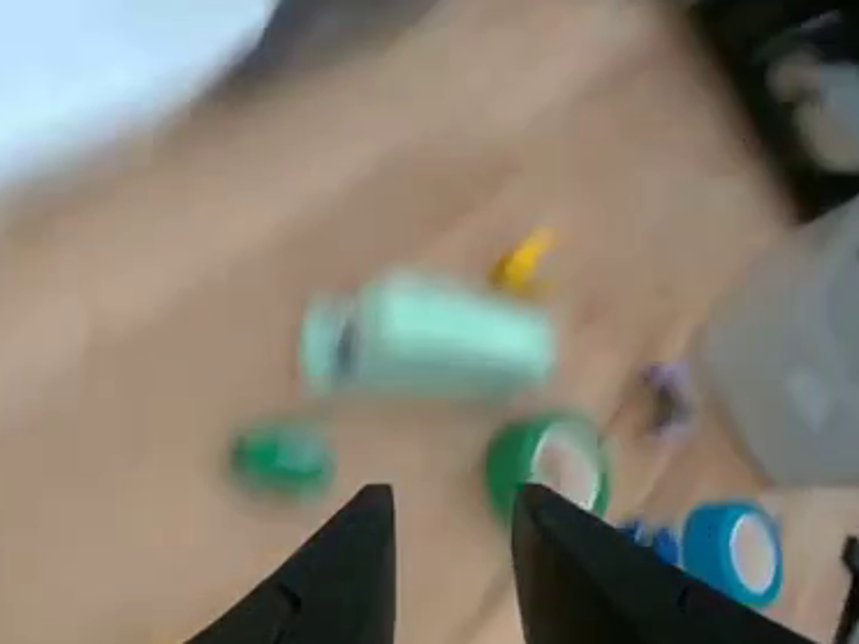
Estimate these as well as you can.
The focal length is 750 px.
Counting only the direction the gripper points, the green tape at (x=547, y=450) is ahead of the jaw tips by 23 centimeters.
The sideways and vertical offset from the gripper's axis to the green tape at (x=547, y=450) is 7 centimeters to the right and 10 centimeters down.
